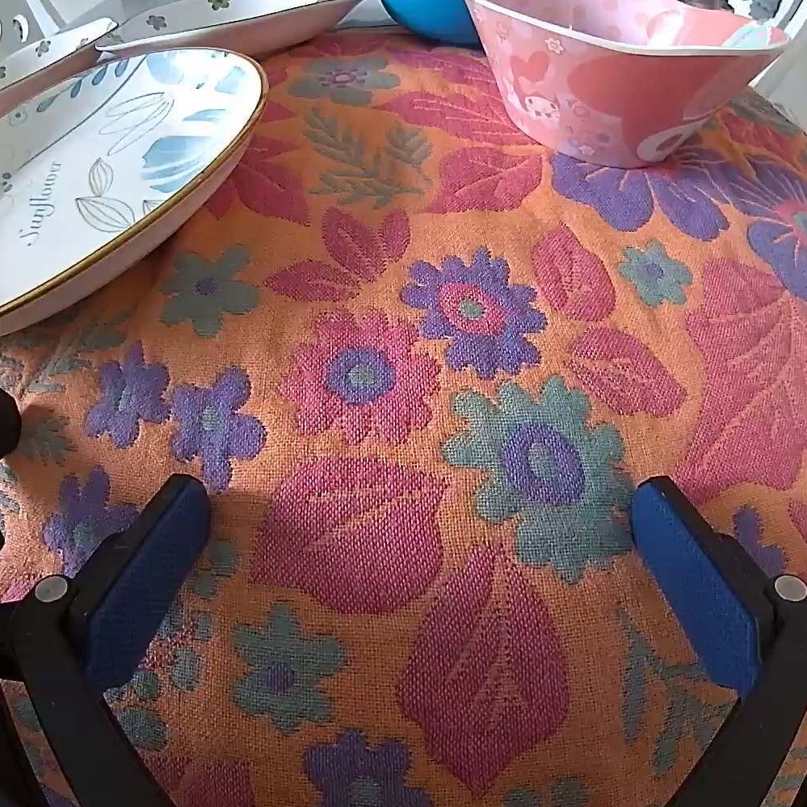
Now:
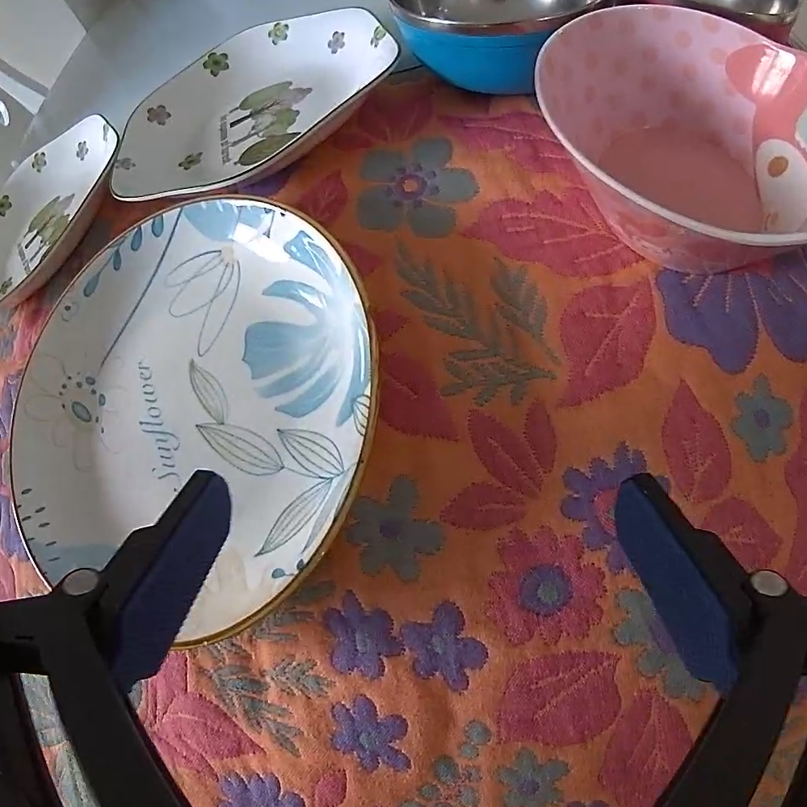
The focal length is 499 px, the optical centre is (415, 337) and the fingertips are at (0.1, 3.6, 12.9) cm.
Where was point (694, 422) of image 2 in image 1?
[572, 254]
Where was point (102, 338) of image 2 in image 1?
[32, 147]
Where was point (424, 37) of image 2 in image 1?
out of view
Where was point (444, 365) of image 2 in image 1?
[319, 176]
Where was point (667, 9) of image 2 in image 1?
out of view
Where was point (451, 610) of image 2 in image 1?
[239, 377]
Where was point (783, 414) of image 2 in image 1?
[681, 274]
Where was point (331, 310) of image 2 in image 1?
[233, 119]
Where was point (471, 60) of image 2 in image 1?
out of view
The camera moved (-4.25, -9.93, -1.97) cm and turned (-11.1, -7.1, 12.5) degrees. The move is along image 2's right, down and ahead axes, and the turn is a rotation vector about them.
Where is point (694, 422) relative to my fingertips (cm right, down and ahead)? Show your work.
Same point in image 1: (572, 254)
Lens distortion: large, but it has little effect on this depth
With the camera's turn undone = (572, 254) rotated by (11.1, 7.1, -12.5) degrees = (619, 100)
Disparity in y = 100 - 422 = -322 px
Pixels from centre = 100 - 337 = -237 px
Depth = (focal length * move down - pixels from centre * move ahead) / disparity = (499 * (-9.93) - (-237) * (-1.97)) / (-322) = (-4955.07 - 466.89) / (-322) = -5421.96 / (-322) = 16.8 cm
Right of the camera ~ 10.7 cm
Down from the camera ~ 3.3 cm
From the fingertips = (right, down, depth) - fingertips = (10.7, 3.3, 16.8) - (0.1, 3.6, 12.9) = (10.6, -0.3, 3.9) cm
Is that point where the fingertips would close? no
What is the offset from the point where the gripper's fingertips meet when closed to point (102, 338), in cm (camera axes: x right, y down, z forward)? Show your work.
Same point in image 1: (32, 147)
Lens distortion: too large to triangulate
Estimated depth ~ 22.6 cm
Right of the camera ~ -16.5 cm
Down from the camera ~ 0.1 cm
From the fingertips = (right, down, depth) - fingertips = (-16.5, 0.1, 22.6) - (0.1, 3.6, 12.9) = (-16.6, -3.5, 9.7) cm
Is that point where the fingertips would close? no
